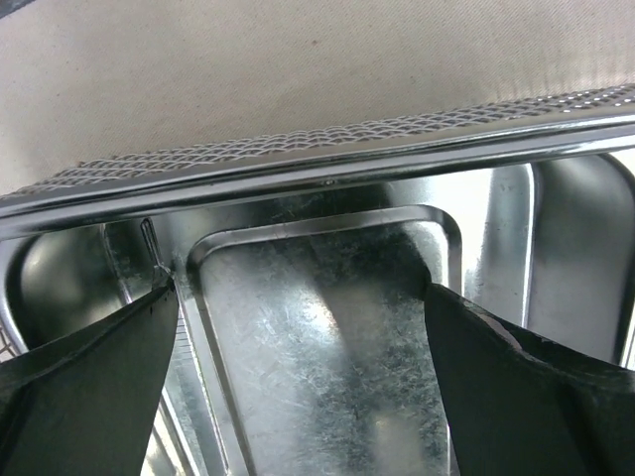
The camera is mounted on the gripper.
**Is the surface at (x=44, y=418) or the surface at (x=425, y=113) the nearer one?
A. the surface at (x=425, y=113)
B. the surface at (x=44, y=418)**
B

**Identify the one closer to the camera: the surface at (x=479, y=409) or the surface at (x=295, y=30).
A. the surface at (x=479, y=409)
B. the surface at (x=295, y=30)**
A

**How much more remote from the camera is the surface at (x=541, y=45) than the surface at (x=44, y=372)?
A. 5 centimetres
B. 3 centimetres**
A

**Is the surface at (x=547, y=141) less than 6 centimetres from the camera?
A. No
B. Yes**
A

